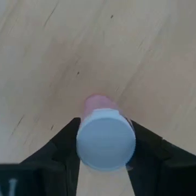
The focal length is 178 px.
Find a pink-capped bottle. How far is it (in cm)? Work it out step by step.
Location: (105, 136)
Opposite edges: (79, 127), (135, 141)
Span in the image = √((135 - 79)² + (141 - 127)²) = 58 px
Real span ≈ 2.5 cm
Distance from the camera = focal length × real span / span in the image = 178 × 2.5 / 58 = 7.7 cm
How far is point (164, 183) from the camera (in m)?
0.06
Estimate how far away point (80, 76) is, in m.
0.13
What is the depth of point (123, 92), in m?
0.14
